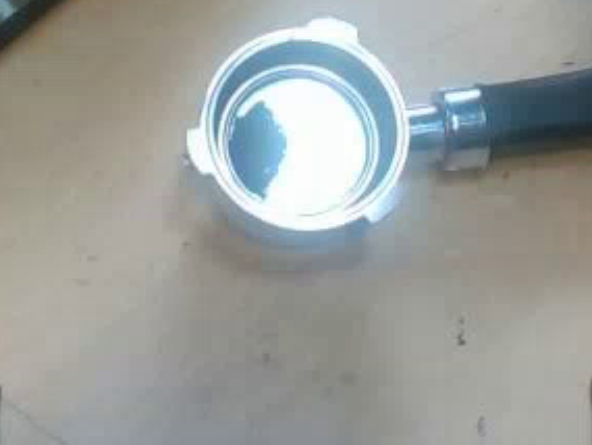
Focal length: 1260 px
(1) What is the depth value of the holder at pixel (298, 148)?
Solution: I'd say 39.0 cm.
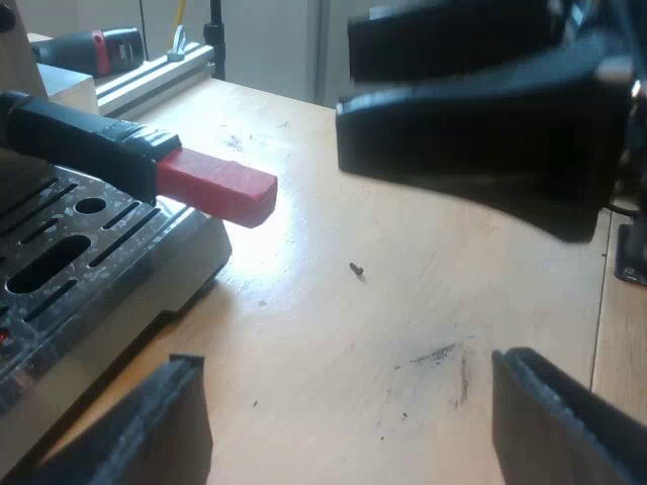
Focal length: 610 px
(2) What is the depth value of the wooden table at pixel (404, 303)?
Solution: I'd say 42.6 cm.
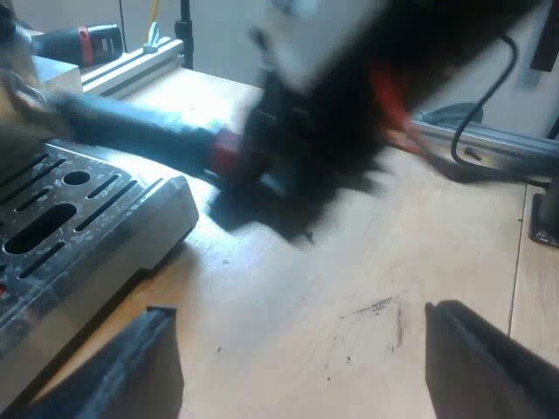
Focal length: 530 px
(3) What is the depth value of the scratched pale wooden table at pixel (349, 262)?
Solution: I'd say 42.7 cm.
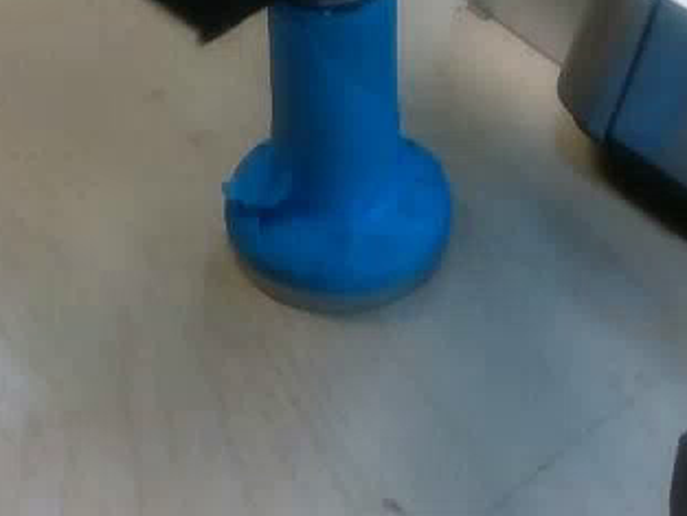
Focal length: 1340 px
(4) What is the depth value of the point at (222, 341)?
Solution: I'd say 28.3 cm.
